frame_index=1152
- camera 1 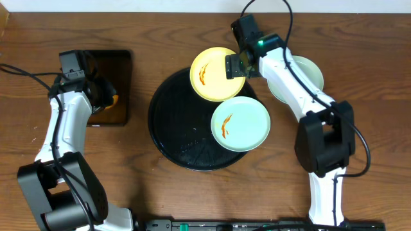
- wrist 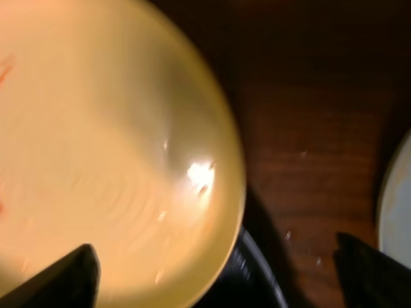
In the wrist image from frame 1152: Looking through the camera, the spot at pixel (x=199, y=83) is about 6.6 inches away.
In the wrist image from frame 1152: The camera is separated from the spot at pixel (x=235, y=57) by 6.7 inches.
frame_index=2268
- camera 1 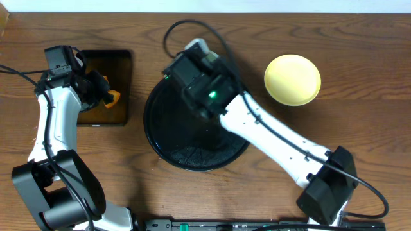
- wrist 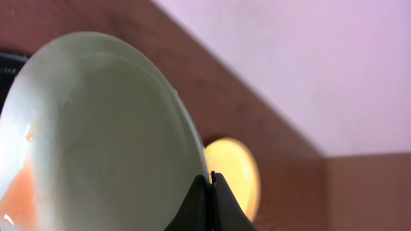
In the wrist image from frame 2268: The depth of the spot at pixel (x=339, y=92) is 20.0 inches.
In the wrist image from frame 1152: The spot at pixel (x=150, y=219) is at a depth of 6.5 inches.
